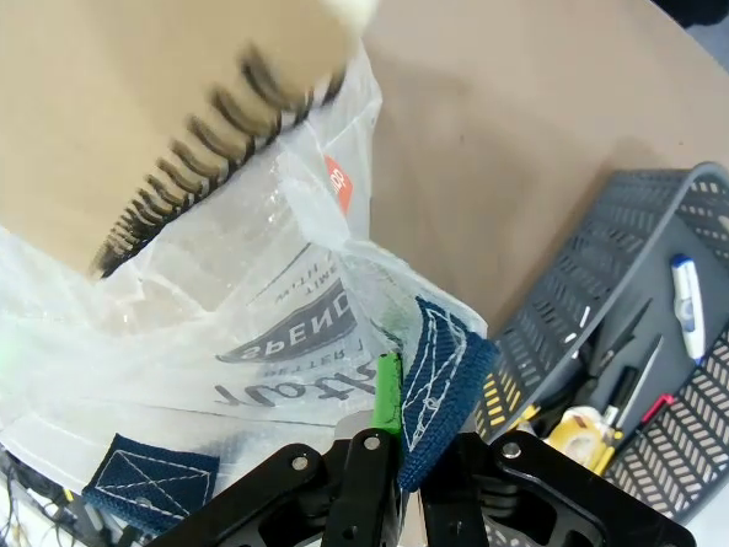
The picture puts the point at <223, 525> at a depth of 7.8 cm.
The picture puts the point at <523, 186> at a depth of 33.6 cm.
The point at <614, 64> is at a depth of 30.6 cm.
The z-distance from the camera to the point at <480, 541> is 7.1 cm.
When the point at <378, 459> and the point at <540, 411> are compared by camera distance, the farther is the point at <540, 411>.
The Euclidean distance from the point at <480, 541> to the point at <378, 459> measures 3.3 cm.
